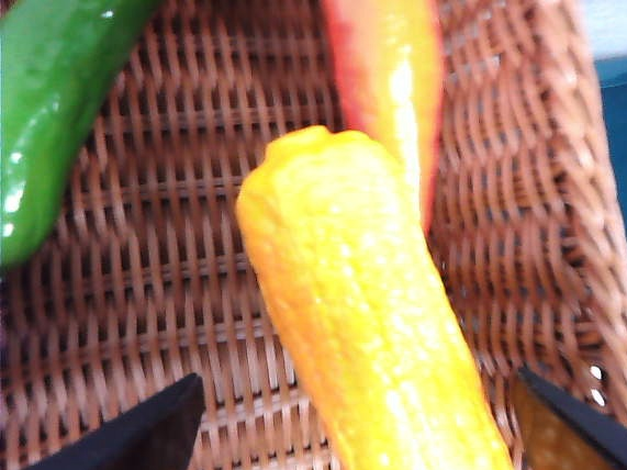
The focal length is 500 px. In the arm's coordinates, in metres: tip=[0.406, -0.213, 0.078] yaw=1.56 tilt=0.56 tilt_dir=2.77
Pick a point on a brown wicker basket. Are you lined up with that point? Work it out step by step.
Brown wicker basket: pixel (137, 297)
Spot straight below the gripper: (363, 384)
Error right in the image: about -0.061 m
Error up in the image: about 0.024 m
Image right, in the arm's axes = (cos(yaw), sin(yaw)) = (cos(1.56), sin(1.56)) = (0.011, 1.000)
Image up, in the arm's axes = (-sin(yaw), cos(yaw)) = (-1.000, 0.011)
Move = error right * image right + error up * image up = -0.061 * (0.011, 1.000) + 0.024 * (-1.000, 0.011) = (-0.025, -0.061) m
Target = tip + move = (0.406, -0.213) + (-0.025, -0.061) = (0.381, -0.274) m
Length of the move = sqrt((-0.025)^2 + (-0.061)^2) = 0.066 m
Lined up (within 0.02 m)? 0.066 >= 0.02, so no
